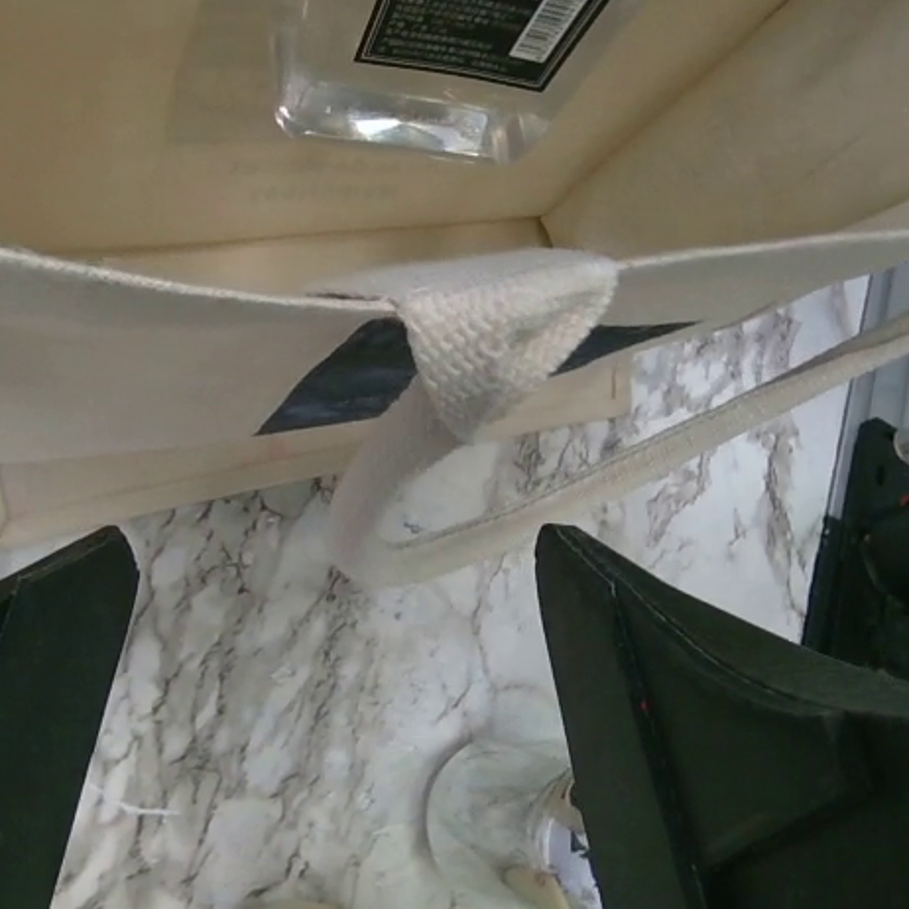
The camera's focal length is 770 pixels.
* **fingertip distance (the dark label @ <479, 22>):** 4.7 inches
